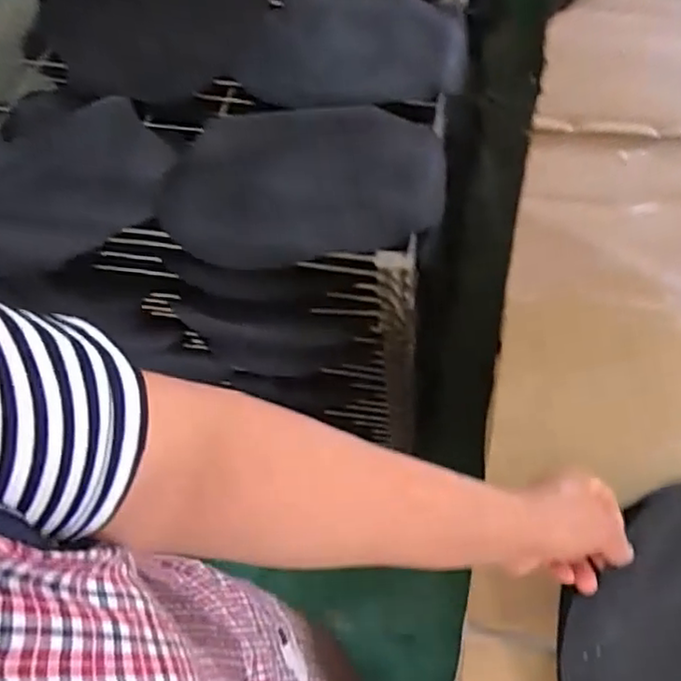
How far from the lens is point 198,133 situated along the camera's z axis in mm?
936

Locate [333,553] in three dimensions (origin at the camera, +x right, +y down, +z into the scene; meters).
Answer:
(-0.004, 0.125, 0.382)

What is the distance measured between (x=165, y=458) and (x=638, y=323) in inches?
20.77

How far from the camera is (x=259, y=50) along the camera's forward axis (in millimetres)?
1078

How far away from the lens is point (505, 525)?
407mm

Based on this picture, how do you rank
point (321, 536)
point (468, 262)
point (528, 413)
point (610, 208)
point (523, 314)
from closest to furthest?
1. point (321, 536)
2. point (528, 413)
3. point (523, 314)
4. point (610, 208)
5. point (468, 262)

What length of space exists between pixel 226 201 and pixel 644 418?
1.790ft

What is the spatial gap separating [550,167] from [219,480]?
26.17 inches

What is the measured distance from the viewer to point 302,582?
1.248 meters

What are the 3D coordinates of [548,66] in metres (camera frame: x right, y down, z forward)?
(0.292, -0.373, 0.973)

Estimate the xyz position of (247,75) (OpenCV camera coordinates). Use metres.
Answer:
(-0.134, -0.385, 1.072)

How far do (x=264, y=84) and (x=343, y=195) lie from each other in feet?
1.056

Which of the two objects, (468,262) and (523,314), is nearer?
(523,314)

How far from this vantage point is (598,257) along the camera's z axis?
74.9cm

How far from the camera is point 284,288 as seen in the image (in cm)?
83.6

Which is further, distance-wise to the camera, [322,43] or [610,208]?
[322,43]

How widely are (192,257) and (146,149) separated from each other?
19.1 cm

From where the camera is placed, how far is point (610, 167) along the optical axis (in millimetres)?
845

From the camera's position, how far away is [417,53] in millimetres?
1031

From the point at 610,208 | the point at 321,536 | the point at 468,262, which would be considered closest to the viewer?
the point at 321,536

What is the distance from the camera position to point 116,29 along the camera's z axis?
43.16 inches

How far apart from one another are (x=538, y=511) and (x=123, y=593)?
26.8 centimetres

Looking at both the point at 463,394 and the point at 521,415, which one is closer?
the point at 521,415
